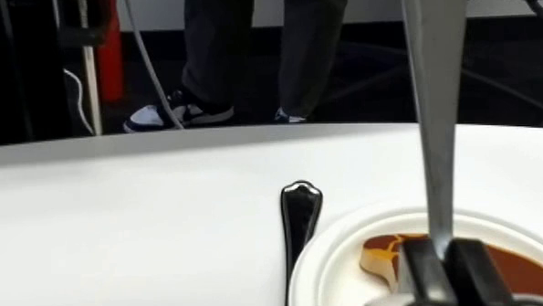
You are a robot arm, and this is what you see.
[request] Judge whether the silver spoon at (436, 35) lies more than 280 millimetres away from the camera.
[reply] no
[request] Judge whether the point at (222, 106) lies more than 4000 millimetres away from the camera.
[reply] no
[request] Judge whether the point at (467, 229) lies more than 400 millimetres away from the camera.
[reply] no
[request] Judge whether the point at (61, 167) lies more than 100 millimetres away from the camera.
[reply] yes
